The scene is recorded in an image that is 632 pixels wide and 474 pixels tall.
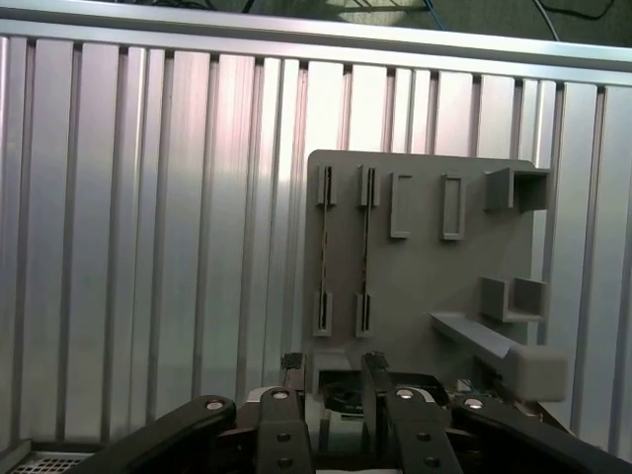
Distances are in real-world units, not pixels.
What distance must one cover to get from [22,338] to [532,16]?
1.531 metres

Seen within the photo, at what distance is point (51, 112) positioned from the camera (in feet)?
1.120

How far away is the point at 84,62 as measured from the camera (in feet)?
1.120

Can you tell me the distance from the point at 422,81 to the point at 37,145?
35.0cm

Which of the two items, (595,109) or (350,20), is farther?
(350,20)

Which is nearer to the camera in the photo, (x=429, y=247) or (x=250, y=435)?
(x=250, y=435)

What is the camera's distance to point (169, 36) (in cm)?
34.3

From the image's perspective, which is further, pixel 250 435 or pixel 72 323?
pixel 72 323

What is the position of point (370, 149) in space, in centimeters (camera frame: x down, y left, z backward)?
(-8.4, -5.1, -35.2)

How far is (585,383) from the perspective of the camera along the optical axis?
36.7 centimetres

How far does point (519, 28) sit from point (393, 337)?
4.266ft

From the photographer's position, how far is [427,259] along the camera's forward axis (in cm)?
34.7

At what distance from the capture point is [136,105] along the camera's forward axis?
34.4 cm

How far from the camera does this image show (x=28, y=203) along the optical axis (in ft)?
1.120

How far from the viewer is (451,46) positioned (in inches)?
13.81

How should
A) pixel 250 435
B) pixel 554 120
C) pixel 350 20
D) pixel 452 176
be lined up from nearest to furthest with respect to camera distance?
pixel 250 435, pixel 452 176, pixel 554 120, pixel 350 20

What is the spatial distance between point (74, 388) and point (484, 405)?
365 mm

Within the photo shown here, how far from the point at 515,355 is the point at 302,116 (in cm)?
25.6

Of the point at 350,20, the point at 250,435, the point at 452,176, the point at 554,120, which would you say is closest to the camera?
the point at 250,435

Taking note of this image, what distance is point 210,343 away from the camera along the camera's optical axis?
0.350 metres

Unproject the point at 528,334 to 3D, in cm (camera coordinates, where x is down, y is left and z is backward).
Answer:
(8.7, -20.1, -36.2)

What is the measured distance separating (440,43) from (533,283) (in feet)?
0.747

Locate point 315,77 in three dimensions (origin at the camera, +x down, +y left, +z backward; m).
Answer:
(-0.148, 0.000, -0.349)
